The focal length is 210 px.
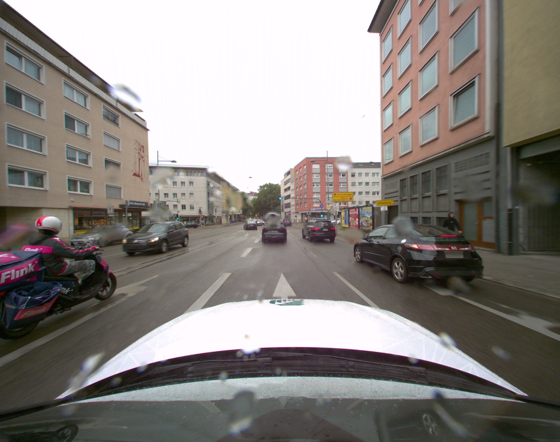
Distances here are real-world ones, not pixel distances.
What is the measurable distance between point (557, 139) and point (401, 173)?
8.79 m

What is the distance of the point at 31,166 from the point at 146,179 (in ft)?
47.0

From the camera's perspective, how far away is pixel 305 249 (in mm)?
11543

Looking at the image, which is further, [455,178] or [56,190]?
[56,190]

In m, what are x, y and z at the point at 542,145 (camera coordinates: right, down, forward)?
(8.82, -2.52, 7.16)

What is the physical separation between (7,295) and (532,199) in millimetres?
13858

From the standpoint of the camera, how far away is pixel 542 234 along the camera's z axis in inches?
311

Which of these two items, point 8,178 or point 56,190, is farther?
point 56,190

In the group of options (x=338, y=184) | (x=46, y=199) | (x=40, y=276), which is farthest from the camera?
(x=338, y=184)

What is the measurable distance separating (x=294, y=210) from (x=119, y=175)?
2169 inches

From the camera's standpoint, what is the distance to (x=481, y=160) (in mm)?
9157

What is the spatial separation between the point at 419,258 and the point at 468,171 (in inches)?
330

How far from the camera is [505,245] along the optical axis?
8264 millimetres

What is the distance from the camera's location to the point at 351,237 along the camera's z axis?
1971 cm

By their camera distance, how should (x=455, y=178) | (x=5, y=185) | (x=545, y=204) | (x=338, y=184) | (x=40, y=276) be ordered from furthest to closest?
(x=338, y=184) > (x=5, y=185) > (x=455, y=178) > (x=545, y=204) > (x=40, y=276)

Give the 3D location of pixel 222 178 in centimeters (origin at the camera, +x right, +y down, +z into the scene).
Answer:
(-2058, -1365, 7066)

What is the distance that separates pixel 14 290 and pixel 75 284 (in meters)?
0.67

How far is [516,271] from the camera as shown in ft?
19.3

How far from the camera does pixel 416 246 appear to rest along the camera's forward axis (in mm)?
4710

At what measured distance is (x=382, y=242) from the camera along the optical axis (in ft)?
20.2

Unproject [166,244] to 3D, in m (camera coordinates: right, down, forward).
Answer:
(-6.08, 1.28, 10.87)

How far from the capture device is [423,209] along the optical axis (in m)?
13.2

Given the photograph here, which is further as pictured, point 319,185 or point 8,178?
point 319,185
